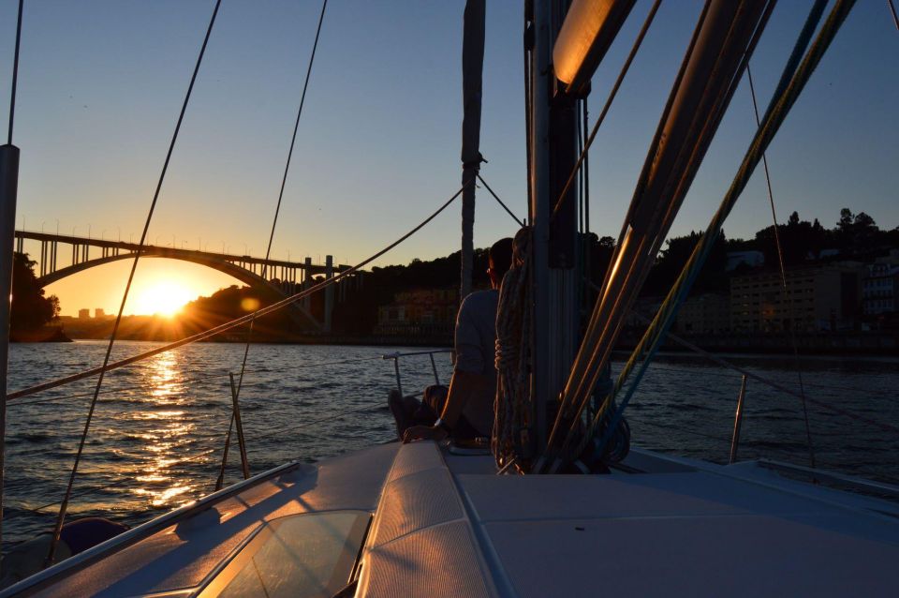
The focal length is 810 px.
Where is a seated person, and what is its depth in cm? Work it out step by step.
Pixel: (465, 373)
Edges: (434, 439), (510, 240)
Size in the image = √((510 − 434)² + (439 − 240)²) = 213 px
True size ≈ 85.1 cm
Depth = focal length × true size / size in the image = 810 × 85.1 / 213 = 323.6 cm
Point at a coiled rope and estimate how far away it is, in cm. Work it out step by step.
Pixel: (514, 358)
Edges: (508, 465), (522, 229)
Size in the image = √((522 − 508)² + (465 − 229)²) = 236 px
True size ≈ 83.6 cm
Depth = focal length × true size / size in the image = 810 × 83.6 / 236 = 286.9 cm
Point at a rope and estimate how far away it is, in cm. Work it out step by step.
Pixel: (231, 321)
Edges: (10, 396), (464, 186)
Size in the image = √((464 − 10)² + (396 − 186)²) = 500 px
True size ≈ 219.9 cm
Depth = focal length × true size / size in the image = 810 × 219.9 / 500 = 356.2 cm
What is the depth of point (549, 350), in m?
2.87
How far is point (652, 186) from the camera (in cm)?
235.8
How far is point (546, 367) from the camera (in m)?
2.87
